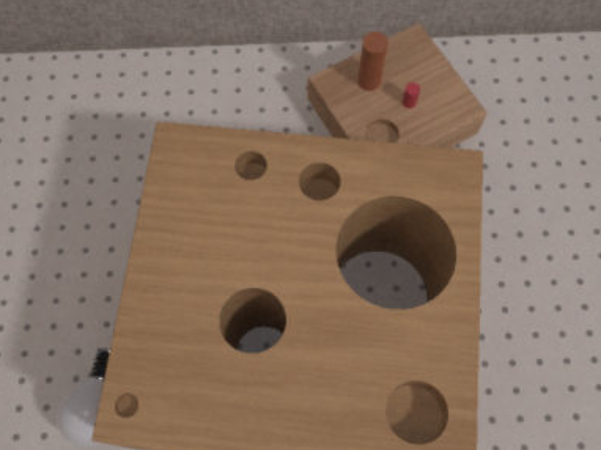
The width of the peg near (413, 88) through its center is 0.8 cm.
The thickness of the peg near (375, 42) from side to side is 1.3 cm.
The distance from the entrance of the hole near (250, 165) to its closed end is 1.1 cm.
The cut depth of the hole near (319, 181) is 1.6 cm.
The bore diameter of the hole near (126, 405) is 0.9 cm.
